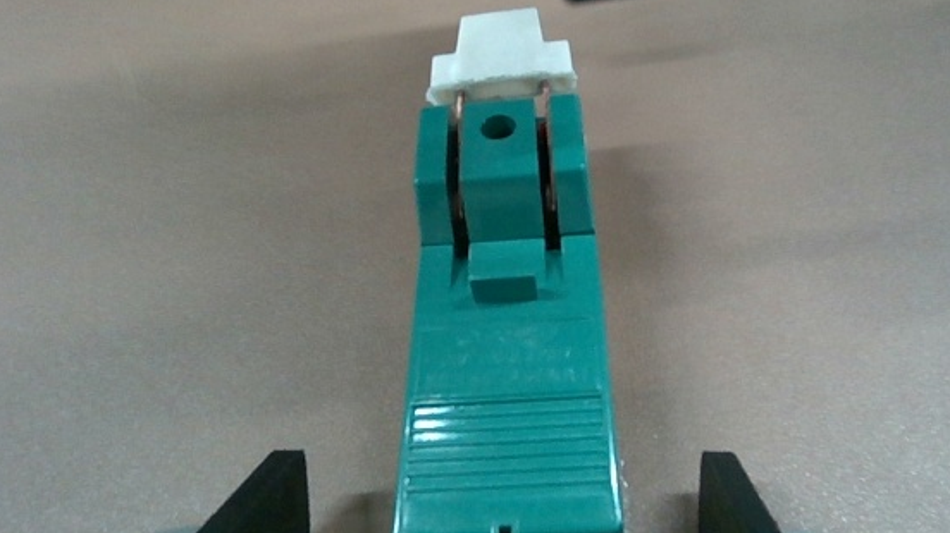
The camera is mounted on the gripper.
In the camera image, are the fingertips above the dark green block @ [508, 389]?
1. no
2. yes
1
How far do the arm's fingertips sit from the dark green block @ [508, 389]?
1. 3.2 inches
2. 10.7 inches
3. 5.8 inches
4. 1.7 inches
4
